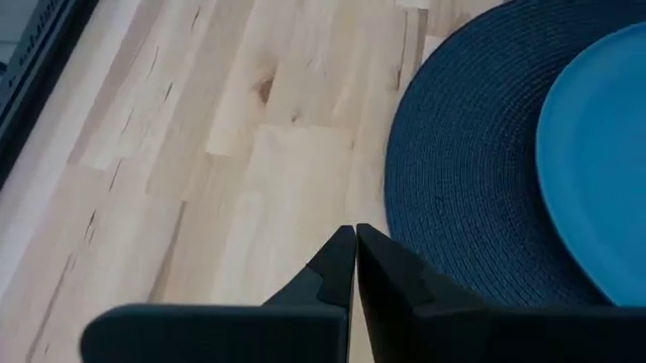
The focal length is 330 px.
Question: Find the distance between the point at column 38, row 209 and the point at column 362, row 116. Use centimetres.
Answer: 30.2

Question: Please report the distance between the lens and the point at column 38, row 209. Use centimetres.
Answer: 29.1

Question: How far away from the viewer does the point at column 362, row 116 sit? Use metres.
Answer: 0.286

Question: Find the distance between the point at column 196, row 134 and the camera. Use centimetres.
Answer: 29.8

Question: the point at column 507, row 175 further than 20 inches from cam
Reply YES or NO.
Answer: NO

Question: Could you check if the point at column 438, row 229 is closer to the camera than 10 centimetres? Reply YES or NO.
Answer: NO

